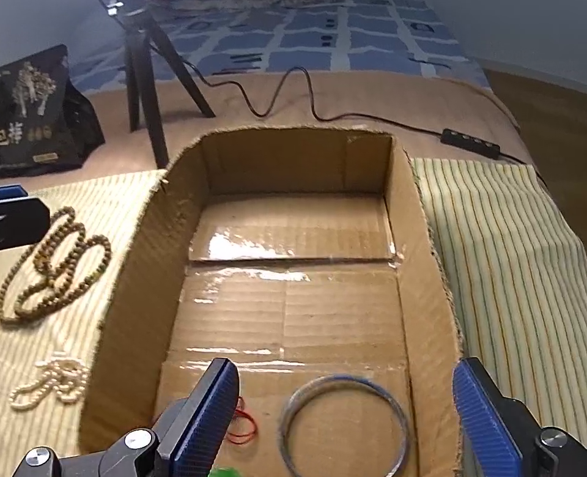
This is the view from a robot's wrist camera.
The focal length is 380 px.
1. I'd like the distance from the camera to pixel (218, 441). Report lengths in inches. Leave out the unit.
3.6
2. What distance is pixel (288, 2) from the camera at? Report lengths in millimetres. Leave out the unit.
965
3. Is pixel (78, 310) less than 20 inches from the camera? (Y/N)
Y.
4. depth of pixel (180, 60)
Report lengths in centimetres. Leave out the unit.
39.4
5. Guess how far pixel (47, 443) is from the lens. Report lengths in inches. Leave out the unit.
7.4
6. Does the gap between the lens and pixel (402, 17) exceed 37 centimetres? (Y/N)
Y.
